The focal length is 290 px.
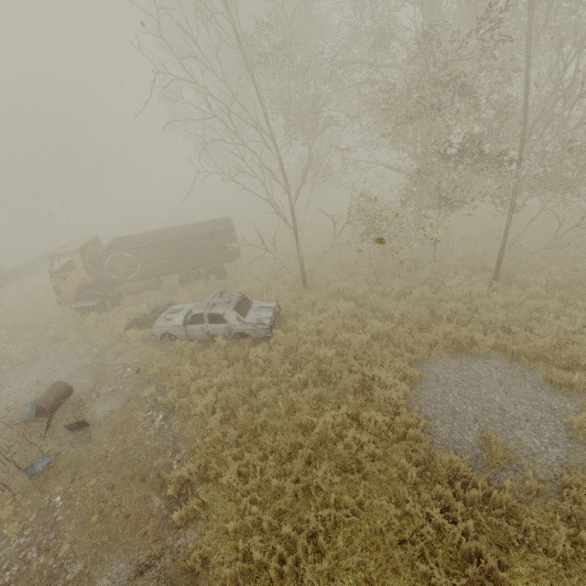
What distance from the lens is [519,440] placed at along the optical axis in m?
5.77

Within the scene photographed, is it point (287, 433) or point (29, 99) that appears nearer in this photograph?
point (287, 433)

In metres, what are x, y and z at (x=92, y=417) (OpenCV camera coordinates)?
(-5.34, 3.30, 7.79)

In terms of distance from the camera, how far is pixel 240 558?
14.7ft

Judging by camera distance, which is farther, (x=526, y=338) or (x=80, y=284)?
(x=80, y=284)

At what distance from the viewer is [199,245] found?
43.9ft

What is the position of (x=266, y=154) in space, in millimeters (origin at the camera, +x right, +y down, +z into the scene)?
(-2292, -12184, 25734)

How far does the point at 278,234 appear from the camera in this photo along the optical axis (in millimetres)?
19391

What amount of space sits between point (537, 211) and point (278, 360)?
1742 cm

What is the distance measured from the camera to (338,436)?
251 inches

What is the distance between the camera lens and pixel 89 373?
9.48 m

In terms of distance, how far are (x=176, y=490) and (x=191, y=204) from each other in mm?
34355

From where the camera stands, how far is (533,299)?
9.58 meters

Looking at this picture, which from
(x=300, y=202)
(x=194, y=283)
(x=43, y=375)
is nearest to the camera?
(x=43, y=375)

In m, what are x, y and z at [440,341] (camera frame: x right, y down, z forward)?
(4.19, 1.36, 8.30)

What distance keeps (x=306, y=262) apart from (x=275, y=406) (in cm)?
820

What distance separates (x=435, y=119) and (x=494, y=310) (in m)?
6.51

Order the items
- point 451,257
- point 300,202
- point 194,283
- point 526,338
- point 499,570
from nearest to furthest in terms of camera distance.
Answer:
point 499,570 < point 526,338 < point 451,257 < point 194,283 < point 300,202

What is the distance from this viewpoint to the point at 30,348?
11.4 meters

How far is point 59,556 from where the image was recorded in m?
5.05

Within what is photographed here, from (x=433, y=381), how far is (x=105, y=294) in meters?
13.6
